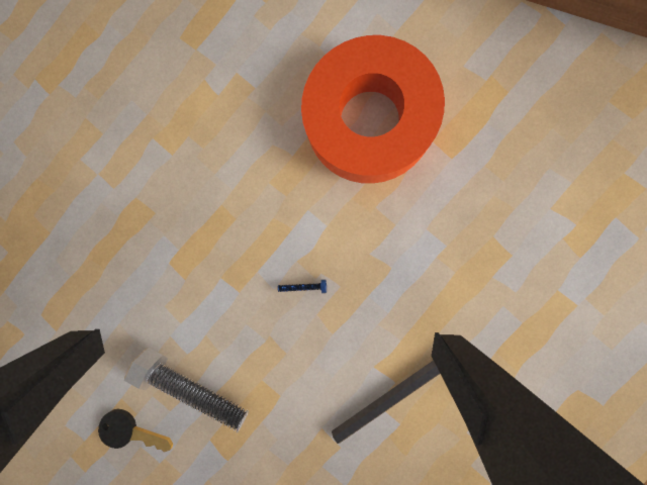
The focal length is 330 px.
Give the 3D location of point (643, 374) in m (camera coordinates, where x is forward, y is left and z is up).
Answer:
(0.165, -0.162, -0.067)

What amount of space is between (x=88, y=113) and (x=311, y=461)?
23.9 cm

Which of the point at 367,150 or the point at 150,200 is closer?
the point at 367,150

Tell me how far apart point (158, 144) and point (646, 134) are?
0.865ft

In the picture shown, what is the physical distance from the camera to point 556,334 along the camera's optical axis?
0.169 metres

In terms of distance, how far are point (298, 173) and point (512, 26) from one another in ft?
0.454

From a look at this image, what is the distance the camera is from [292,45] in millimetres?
185

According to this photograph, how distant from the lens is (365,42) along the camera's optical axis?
162 mm

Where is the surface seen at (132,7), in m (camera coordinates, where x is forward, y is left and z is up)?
(0.194, 0.113, 0.140)

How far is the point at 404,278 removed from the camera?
17.6 centimetres

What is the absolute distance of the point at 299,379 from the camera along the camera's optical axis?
0.180 m

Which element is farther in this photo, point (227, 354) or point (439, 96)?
point (227, 354)

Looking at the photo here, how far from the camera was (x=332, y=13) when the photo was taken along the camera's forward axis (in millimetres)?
184

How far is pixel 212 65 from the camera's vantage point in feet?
0.620

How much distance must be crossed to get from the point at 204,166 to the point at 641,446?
0.893 ft

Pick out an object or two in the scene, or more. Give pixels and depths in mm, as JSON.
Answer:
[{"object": "key", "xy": [128, 431], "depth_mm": 184}, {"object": "bolt", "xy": [304, 287], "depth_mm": 175}]

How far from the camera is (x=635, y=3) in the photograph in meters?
0.154
